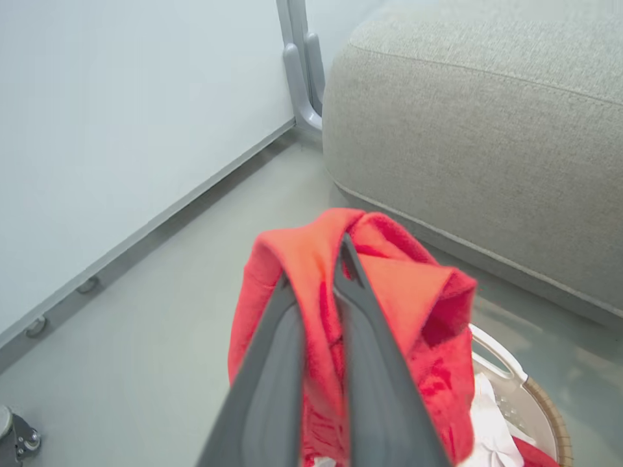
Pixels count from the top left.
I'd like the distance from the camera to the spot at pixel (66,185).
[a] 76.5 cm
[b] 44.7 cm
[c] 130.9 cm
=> [b]
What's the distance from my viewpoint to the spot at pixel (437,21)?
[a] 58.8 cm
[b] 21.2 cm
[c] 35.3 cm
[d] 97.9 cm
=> [c]
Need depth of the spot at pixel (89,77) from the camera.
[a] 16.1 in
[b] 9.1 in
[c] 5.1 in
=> [a]
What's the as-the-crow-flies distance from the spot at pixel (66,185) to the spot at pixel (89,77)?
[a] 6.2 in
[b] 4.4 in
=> [a]
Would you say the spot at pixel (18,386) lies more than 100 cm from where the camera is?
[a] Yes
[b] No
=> [b]
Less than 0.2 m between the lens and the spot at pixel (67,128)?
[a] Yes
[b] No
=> [b]
